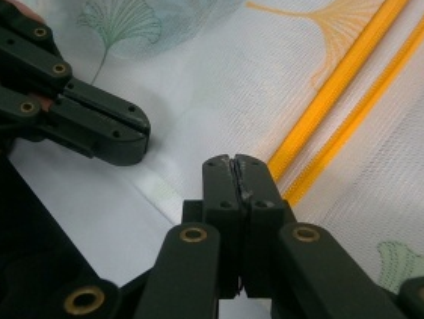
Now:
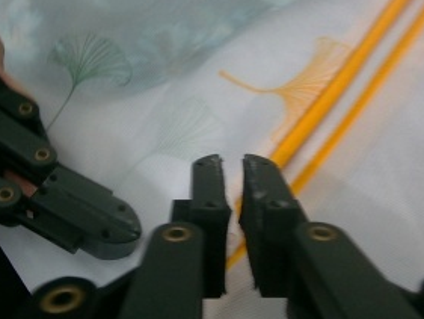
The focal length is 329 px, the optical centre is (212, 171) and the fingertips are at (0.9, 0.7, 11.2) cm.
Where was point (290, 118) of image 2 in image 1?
[330, 59]
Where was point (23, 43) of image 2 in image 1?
[49, 8]
